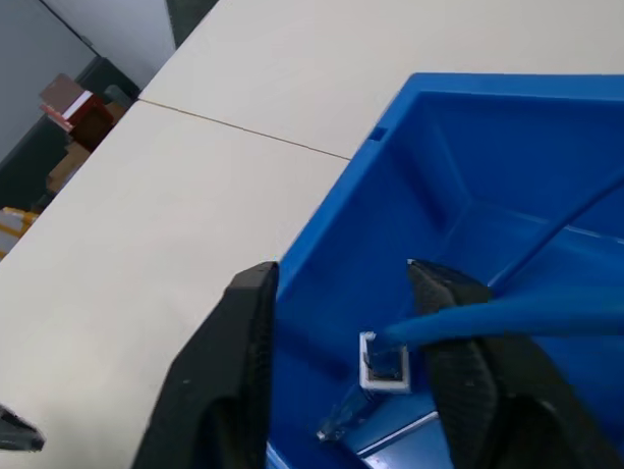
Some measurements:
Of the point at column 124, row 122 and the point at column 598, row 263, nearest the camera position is the point at column 598, row 263.
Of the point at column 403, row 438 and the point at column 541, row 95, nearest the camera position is the point at column 541, row 95.
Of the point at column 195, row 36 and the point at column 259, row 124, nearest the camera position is the point at column 259, row 124.
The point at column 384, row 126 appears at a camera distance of 16.9cm.
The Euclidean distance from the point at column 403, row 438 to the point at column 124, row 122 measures 57.5cm.
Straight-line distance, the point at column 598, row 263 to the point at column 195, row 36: 62.1cm.
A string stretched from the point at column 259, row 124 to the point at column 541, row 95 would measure 28.4cm.
